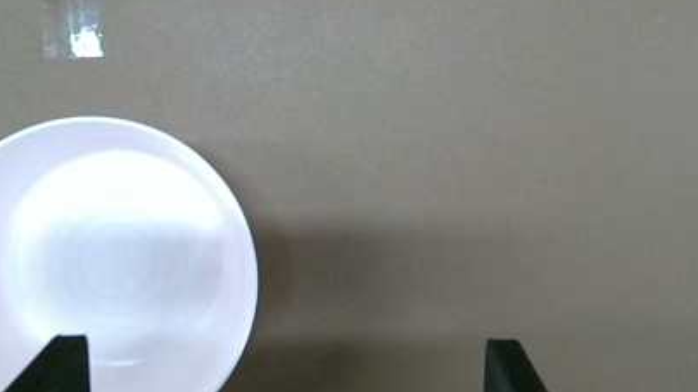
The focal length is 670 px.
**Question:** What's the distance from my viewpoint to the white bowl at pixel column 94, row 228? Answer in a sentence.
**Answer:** The white bowl sits about 28.0 centimeters away.

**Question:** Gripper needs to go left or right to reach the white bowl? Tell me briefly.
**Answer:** Left, as far as I can tell.

